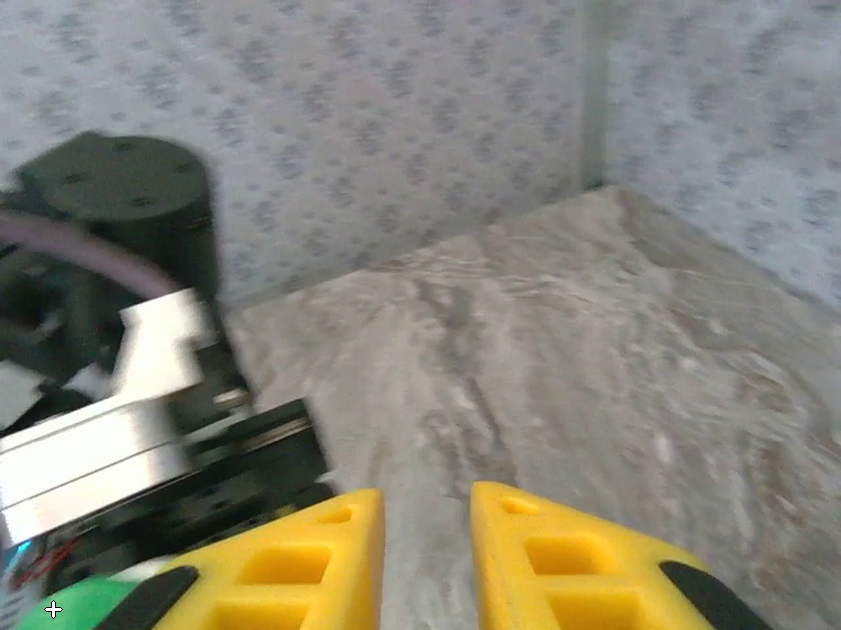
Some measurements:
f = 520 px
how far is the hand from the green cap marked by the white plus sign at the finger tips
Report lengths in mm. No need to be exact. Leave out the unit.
77
